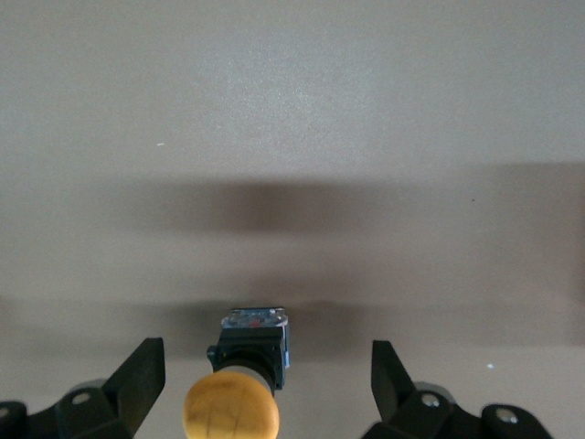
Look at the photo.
Please report the distance between the lens and pixel (97, 389). I need it in cm.
11.4
Along the viewing direction, how far away is pixel (40, 407)? I need it in cm.
22.1
Estimate the true distance between pixel (40, 407) and pixel (496, 97). I need it in cm.
32.8
distance from camera to pixel (496, 97)? I need it in cm.
19.1
Would you say pixel (101, 403) sits under 20 cm away from the camera? Write 1 for yes and 0 for no.
1
What is the depth value of pixel (438, 302)? I need it in cm.
21.1
How far off is pixel (97, 389) from pixel (281, 200)? I need it in cm.
12.2
